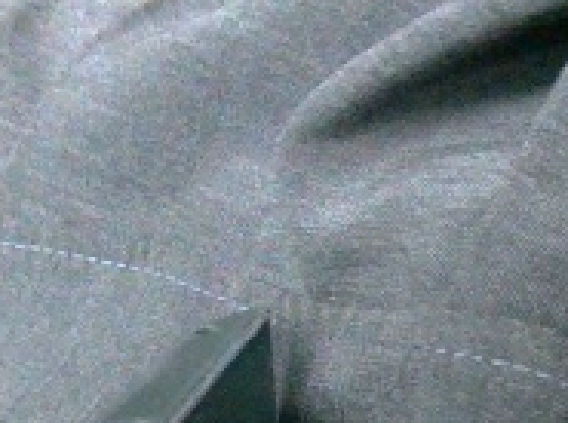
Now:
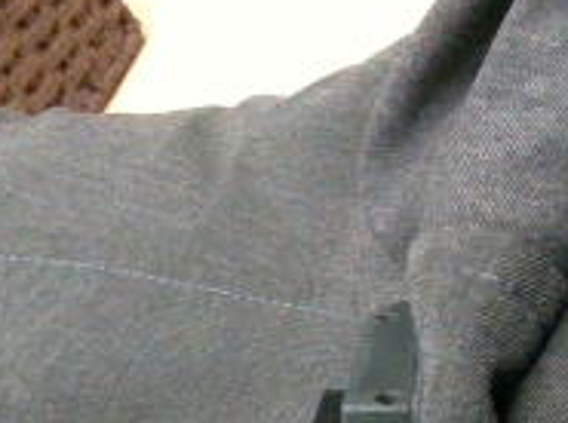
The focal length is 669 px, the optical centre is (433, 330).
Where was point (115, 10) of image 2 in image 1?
out of view
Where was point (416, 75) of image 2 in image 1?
moved
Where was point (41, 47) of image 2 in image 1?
out of view
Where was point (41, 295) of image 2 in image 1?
out of view
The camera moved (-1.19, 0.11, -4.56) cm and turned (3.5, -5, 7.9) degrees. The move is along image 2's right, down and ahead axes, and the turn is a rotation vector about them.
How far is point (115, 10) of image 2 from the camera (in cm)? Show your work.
Match in image 1: out of view, so can't triangulate
Depth ≈ 34.0 cm
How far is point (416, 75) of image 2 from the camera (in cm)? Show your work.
Match in image 1: it moved, so can't triangulate
Depth ≈ 12.0 cm
